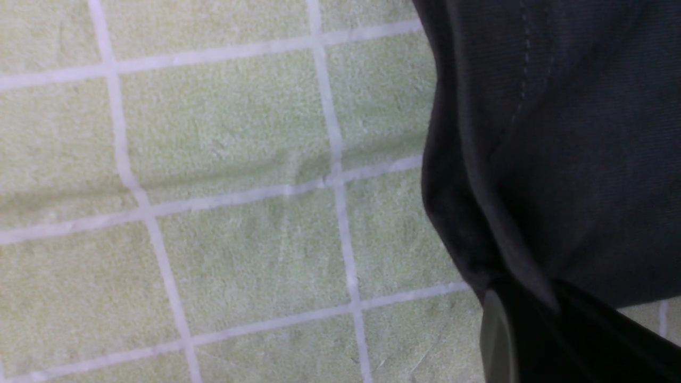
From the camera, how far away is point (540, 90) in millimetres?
114

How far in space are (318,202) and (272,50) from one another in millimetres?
39

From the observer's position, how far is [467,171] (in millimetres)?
119

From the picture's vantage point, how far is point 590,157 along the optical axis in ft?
0.407

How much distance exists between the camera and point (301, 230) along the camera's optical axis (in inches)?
5.00

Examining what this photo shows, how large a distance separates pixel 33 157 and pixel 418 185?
94mm

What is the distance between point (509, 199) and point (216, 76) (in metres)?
0.079

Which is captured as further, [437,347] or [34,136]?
[437,347]

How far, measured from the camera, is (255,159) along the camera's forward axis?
11.9 centimetres

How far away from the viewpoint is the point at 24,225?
0.118 meters

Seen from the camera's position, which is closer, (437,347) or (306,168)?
(306,168)

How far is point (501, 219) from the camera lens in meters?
0.118

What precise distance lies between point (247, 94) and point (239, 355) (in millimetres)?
73

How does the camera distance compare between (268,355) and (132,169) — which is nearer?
(132,169)

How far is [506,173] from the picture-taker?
0.123 m

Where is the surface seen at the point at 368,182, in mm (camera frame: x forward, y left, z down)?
(125, -7, -4)

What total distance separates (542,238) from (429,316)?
3.9 centimetres

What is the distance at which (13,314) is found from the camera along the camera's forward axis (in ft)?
0.408

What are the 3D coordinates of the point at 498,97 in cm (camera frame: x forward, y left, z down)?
(11.3, -3.7, -2.3)

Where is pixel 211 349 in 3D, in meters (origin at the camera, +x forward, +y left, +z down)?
(0.134, 0.037, 0.042)

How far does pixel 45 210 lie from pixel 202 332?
0.050 meters
